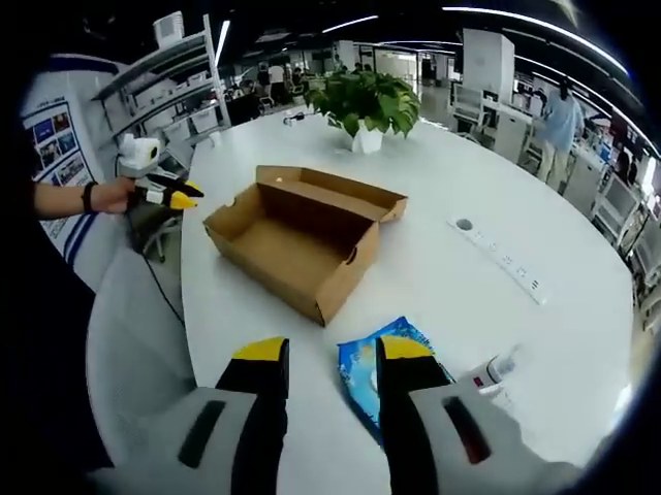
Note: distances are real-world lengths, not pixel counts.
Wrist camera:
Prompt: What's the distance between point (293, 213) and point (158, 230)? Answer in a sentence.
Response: The distance is about 216.5 cm.

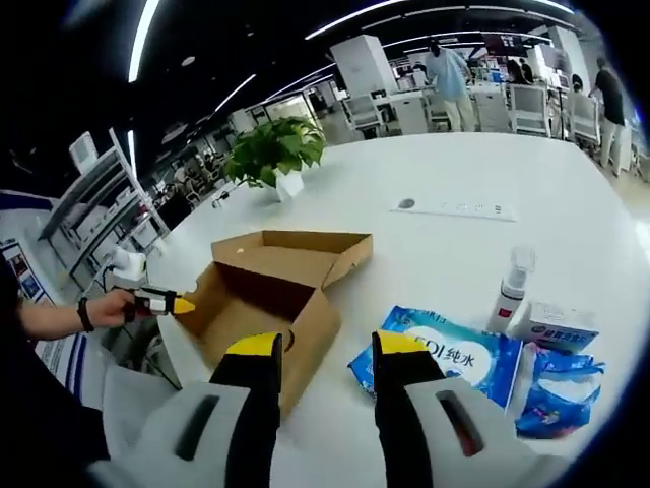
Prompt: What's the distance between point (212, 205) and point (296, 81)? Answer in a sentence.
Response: The distance is about 564.9 cm.

